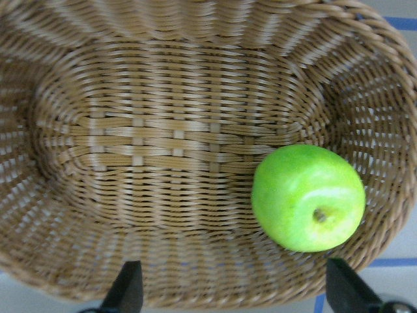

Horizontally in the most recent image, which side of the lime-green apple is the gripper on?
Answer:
left
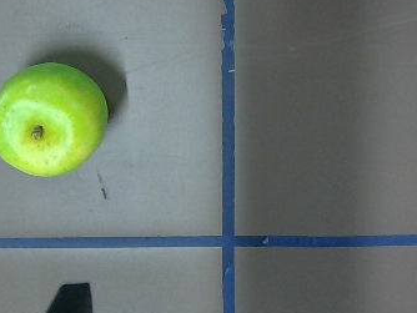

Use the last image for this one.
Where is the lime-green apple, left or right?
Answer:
left
